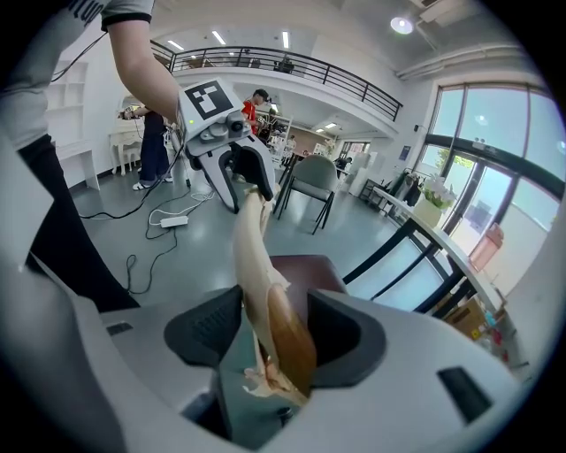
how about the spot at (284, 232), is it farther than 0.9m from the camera Yes
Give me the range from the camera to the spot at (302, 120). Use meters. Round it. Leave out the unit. 5.0
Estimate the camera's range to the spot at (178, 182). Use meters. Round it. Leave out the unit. 1.7
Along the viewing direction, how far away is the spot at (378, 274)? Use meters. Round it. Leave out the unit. 1.3
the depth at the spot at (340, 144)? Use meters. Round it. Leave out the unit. 5.2
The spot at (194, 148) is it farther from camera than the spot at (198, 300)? Yes
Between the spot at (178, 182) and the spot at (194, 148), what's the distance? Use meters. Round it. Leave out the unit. 2.2
